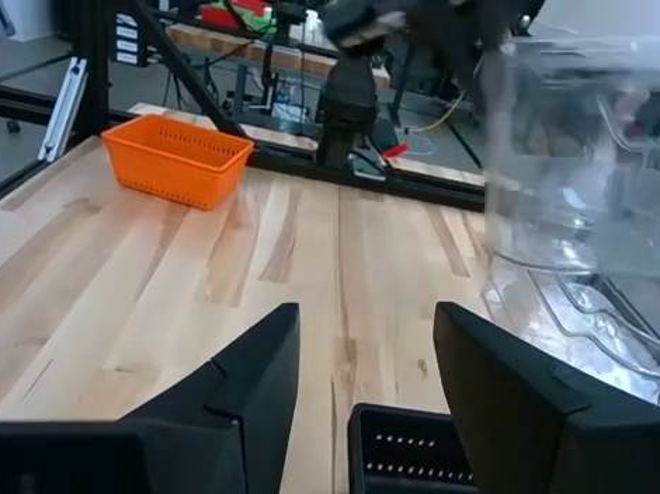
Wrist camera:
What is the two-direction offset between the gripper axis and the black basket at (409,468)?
The sideways and vertical offset from the gripper's axis to the black basket at (409,468) is 3.6 centimeters right and 17.7 centimeters down.
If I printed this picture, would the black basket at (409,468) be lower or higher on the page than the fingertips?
The black basket at (409,468) is lower in the picture.
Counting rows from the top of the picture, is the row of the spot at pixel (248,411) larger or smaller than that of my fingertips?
The row number is larger for the spot at pixel (248,411).
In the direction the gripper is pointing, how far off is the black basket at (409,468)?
To be level with the black basket at (409,468), the gripper must still advance 12.9 centimeters.
